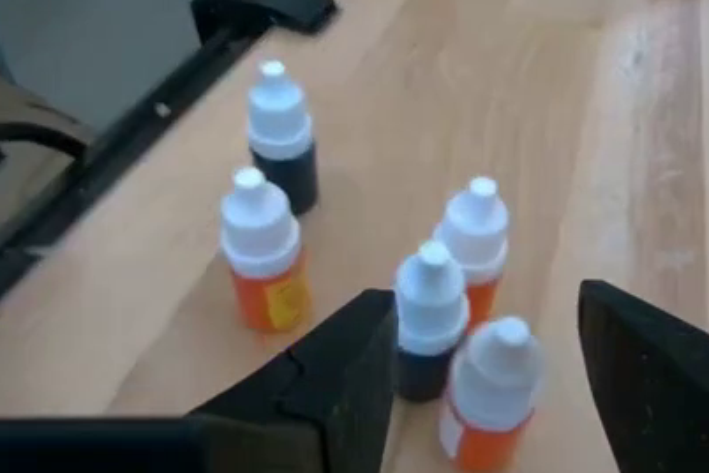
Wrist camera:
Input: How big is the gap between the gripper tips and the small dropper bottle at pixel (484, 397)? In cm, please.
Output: 1.9 cm.
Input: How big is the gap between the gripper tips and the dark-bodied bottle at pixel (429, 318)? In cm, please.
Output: 1.7 cm.
